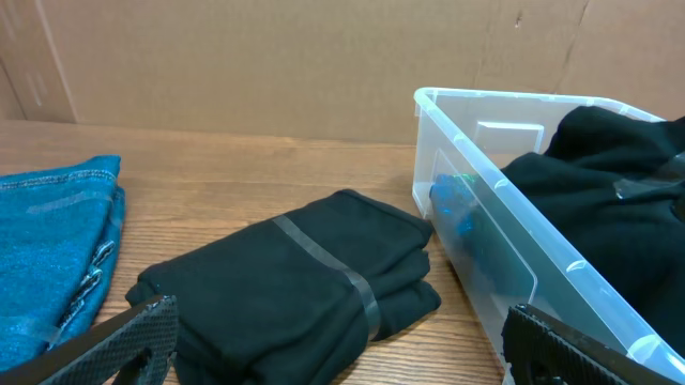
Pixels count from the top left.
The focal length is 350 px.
Q: left/right distance from the fingertips to the blue fabric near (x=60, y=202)
Reply in plain English.
A: The lateral offset of the blue fabric from the gripper fingertips is 10.5 in to the left.
Q: Figure out the distance from the fingertips to the container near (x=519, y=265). Reply in plain English.
A: Straight-line range from the fingertips to the container: 7.1 in.
Q: Estimate depth: the blue fabric. Reply in plain English.
A: Seen from the camera, the blue fabric lies at a depth of 12.8 in.
